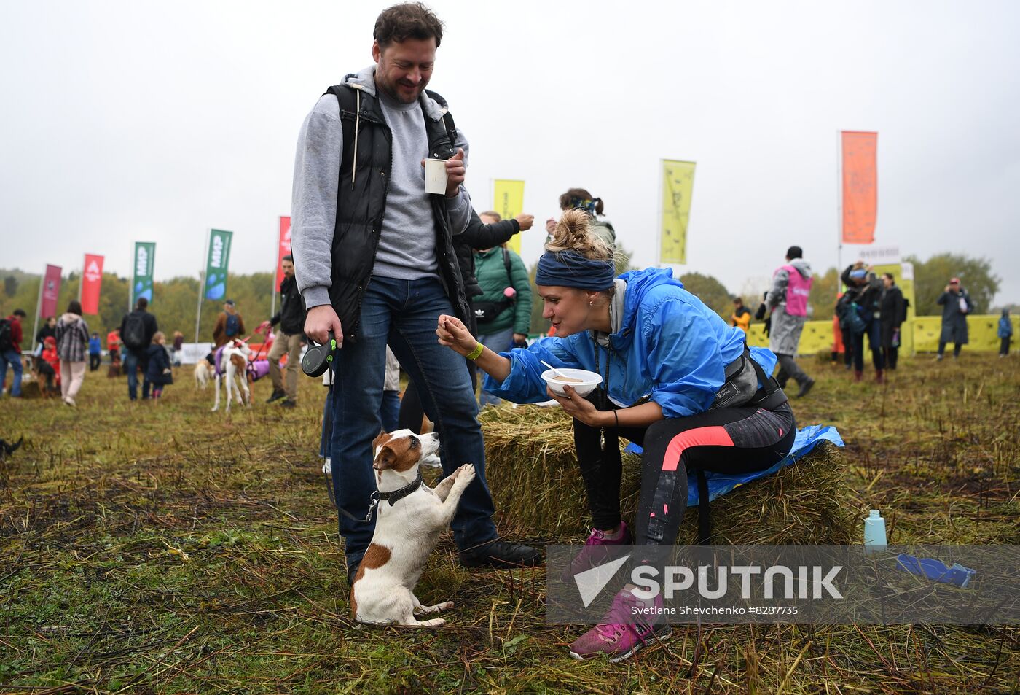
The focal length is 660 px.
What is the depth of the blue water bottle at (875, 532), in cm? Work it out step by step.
Edges: (875, 509), (875, 549)
True span ~ 17.7 cm
Span in pixels = 549 - 509 = 40 px
Distance = focal length * true span / span in pixels = 660 * 17.7 / 40 = 292.1 cm
